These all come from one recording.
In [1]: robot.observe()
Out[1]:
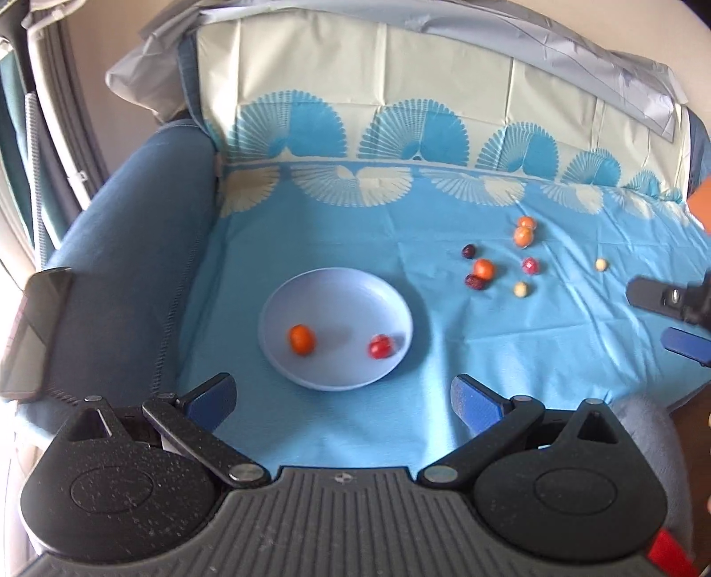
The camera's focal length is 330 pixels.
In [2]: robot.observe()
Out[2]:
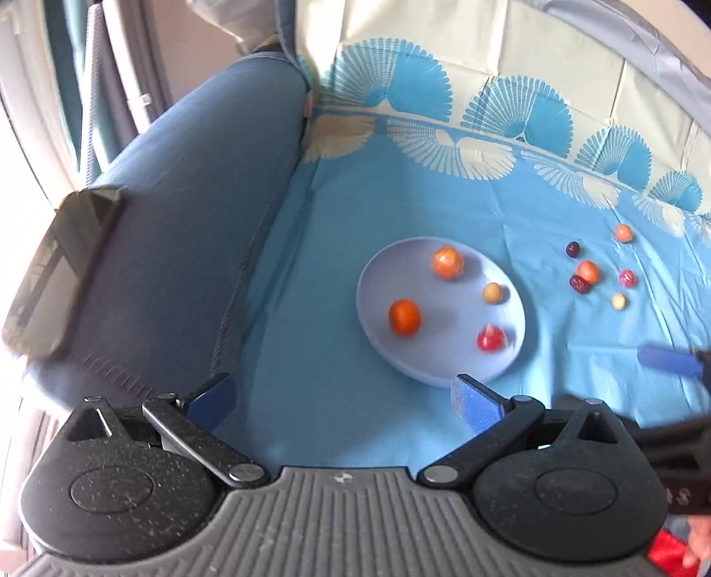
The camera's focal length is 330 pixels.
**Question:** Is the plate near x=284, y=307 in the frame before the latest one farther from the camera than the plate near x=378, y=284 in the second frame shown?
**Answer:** yep

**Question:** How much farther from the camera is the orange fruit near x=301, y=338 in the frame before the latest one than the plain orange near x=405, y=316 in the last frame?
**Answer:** 2.6 inches

